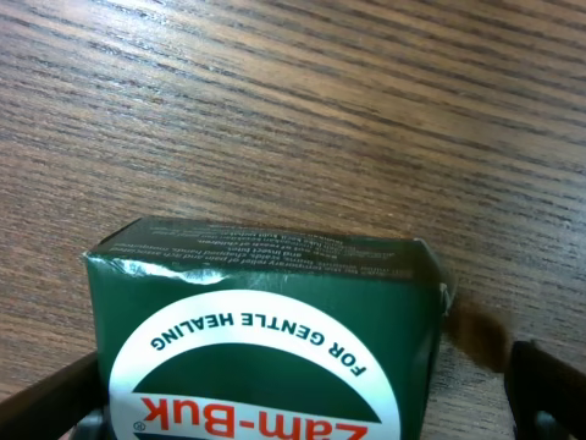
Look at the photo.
The image puts the spot at pixel (455, 69) at a depth of 8.3 cm.
The image puts the spot at pixel (299, 28) at a depth of 8.5 cm.
The image puts the spot at pixel (496, 168) at a depth of 8.7 cm.
The image puts the spot at pixel (322, 69) at a depth of 8.6 cm.
